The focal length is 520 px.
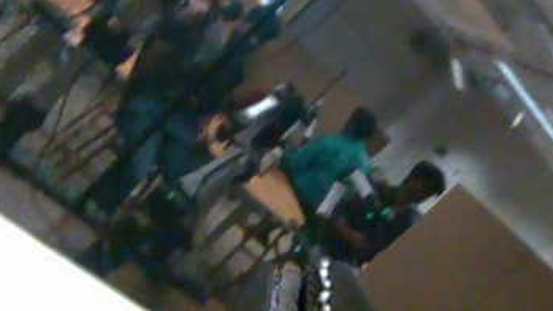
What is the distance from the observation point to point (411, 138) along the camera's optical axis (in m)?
3.156

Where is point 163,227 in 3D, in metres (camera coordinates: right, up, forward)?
(-0.567, -0.360, 2.695)

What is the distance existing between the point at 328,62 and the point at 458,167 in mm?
1088

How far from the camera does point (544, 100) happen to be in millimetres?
3226

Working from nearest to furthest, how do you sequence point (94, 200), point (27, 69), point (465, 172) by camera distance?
1. point (27, 69)
2. point (94, 200)
3. point (465, 172)

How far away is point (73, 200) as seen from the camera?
97.89 inches

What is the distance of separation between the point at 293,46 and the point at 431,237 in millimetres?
1557

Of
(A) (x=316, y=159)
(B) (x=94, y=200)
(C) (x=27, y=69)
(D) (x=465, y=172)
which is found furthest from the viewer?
(D) (x=465, y=172)

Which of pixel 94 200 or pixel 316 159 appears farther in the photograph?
pixel 316 159

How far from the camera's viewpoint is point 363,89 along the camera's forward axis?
9.940 feet

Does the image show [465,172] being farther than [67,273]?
Yes

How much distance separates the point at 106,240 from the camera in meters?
2.587

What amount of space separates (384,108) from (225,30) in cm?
107.9

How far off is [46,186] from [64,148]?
0.626ft

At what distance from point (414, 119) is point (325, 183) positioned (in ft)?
2.351

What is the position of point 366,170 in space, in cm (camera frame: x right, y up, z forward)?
(53.9, -8.5, 305.7)

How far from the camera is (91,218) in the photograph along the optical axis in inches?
99.80

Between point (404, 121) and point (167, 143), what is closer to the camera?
point (167, 143)

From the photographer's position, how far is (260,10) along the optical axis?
269.3 centimetres

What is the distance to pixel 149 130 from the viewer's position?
100.57 inches

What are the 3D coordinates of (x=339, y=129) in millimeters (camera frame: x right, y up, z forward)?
(377, 158, 3027)

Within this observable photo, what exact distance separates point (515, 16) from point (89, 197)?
2.558 meters

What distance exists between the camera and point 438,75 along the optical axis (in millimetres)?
3134
